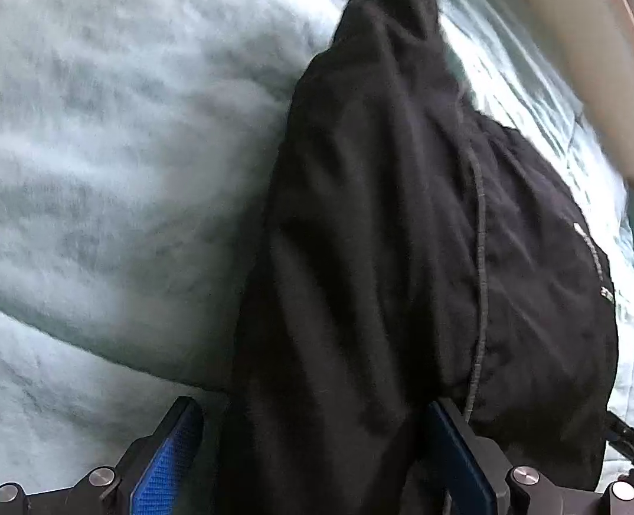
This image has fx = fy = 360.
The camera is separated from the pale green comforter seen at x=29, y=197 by 11cm.
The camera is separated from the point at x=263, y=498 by 9cm.
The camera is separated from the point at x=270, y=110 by 16cm.
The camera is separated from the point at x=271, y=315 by 11cm.
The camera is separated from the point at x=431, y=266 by 12cm.
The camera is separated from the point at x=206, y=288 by 14cm.
